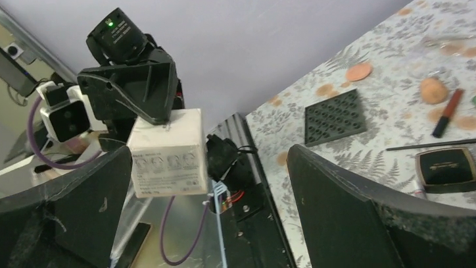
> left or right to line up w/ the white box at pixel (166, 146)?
left
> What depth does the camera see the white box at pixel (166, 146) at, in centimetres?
20.2 cm
